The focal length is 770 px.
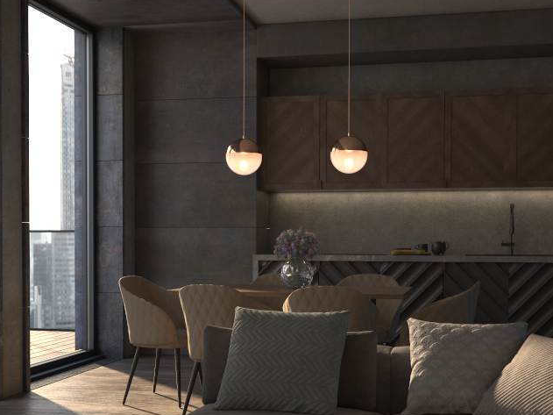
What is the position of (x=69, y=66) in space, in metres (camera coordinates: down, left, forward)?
(-1.21, 1.78, 6.83)

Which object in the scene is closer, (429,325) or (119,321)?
(429,325)

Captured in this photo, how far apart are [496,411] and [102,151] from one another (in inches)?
200

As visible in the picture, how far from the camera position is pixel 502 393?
9.49 feet

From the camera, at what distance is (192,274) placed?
7263 mm

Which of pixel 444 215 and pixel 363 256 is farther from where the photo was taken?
pixel 444 215

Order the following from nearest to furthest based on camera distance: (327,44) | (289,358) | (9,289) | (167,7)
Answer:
(289,358)
(9,289)
(167,7)
(327,44)

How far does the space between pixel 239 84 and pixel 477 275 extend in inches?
109

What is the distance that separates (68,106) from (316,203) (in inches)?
95.7

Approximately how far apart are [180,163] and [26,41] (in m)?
2.05

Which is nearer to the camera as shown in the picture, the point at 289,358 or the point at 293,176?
the point at 289,358

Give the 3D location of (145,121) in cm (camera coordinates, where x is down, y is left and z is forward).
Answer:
(-81, 124, 744)

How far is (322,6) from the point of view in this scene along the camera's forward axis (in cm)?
665

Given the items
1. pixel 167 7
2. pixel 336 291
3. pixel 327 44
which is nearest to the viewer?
pixel 336 291

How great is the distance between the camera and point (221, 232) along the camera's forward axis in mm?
7212

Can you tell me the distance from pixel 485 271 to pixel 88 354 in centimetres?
358

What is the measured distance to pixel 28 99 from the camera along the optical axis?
564 centimetres

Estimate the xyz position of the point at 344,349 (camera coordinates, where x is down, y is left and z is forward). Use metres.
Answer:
(0.61, -0.29, 3.29)

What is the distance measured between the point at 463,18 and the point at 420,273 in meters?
2.23

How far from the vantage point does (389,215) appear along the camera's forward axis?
24.0 feet

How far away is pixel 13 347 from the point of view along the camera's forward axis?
5418mm

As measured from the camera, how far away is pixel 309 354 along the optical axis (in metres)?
3.16

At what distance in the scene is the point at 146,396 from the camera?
5335mm
